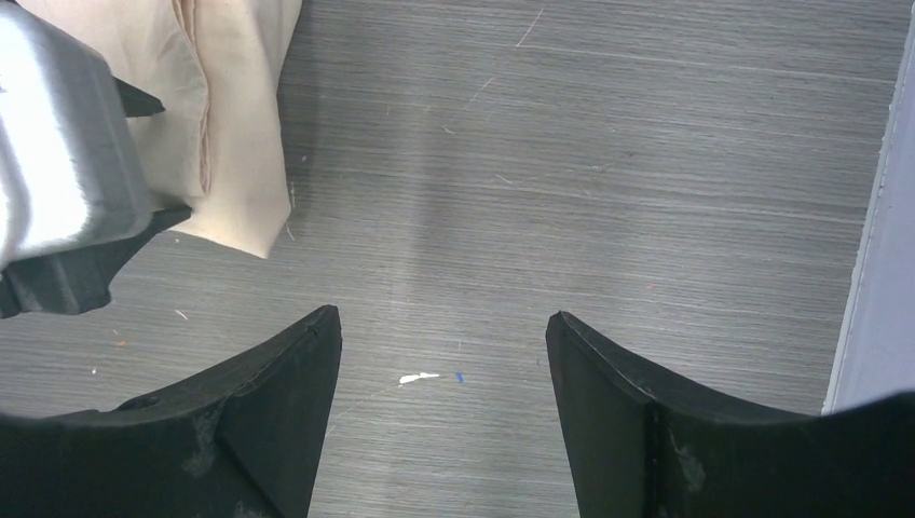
<question>In the left-right direction, how far is the cloth near [195, 51] from the fingers?
(A) right 0.117 m
(B) left 0.117 m</question>
<answer>(B) left 0.117 m</answer>
<question>how far ahead of the gripper tips is the cloth near [195, 51] along its axis
(A) 0.068 m
(B) 0.267 m
(C) 0.135 m
(D) 0.529 m</question>
<answer>(C) 0.135 m</answer>
